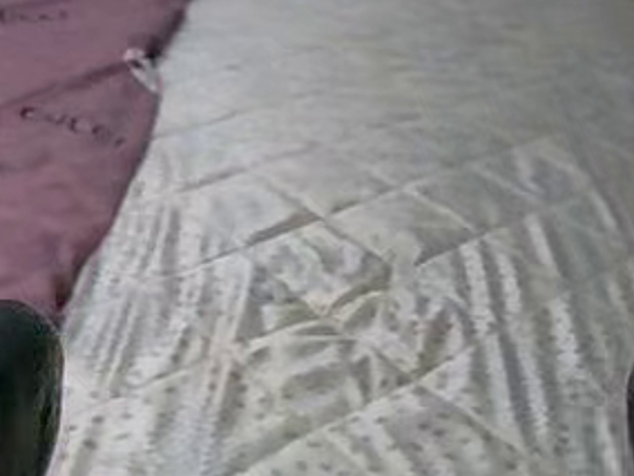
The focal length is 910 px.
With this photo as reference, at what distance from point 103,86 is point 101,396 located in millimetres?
398

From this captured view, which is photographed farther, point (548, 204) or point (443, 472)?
point (548, 204)

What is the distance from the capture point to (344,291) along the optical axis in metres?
0.705

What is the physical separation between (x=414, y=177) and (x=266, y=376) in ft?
1.048

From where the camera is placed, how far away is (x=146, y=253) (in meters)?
0.710

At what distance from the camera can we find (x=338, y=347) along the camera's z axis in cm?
64.7

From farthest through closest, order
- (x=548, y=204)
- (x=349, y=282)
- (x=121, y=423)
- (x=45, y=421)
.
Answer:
(x=548, y=204) > (x=349, y=282) > (x=121, y=423) > (x=45, y=421)

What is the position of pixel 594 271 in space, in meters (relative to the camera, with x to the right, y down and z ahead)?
(0.234, 0.029, 0.777)

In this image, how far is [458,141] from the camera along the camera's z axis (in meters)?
0.939

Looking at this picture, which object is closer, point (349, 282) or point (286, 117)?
point (349, 282)

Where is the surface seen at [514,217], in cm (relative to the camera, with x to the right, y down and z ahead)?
(17.7, -1.7, 82.9)

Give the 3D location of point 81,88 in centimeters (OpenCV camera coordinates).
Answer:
(-22.3, -14.0, 86.5)

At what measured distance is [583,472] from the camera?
57.8 centimetres

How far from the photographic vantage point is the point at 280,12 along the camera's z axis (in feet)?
3.823

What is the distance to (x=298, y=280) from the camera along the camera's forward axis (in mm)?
707

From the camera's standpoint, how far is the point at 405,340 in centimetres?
66.5

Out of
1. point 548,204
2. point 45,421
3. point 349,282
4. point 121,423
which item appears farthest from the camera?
point 548,204

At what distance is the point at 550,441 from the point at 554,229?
0.273 meters

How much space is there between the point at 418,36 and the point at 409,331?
22.94 inches

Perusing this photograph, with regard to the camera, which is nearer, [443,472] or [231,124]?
[443,472]

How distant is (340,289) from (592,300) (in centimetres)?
20.8

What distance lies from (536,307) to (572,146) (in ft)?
0.987

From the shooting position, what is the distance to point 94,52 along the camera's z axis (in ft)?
3.029
